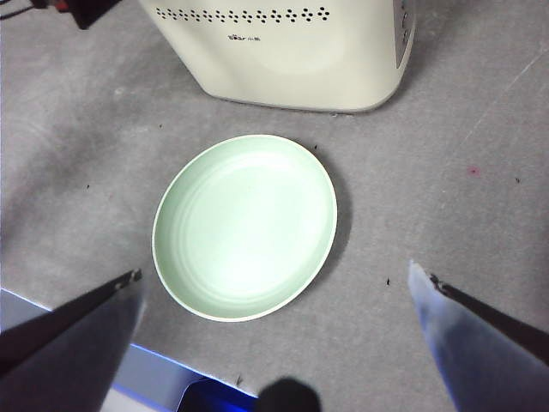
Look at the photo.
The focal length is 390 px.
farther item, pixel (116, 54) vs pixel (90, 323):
pixel (116, 54)
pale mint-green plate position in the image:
(246, 225)
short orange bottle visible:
NO
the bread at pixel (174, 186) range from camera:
not in view
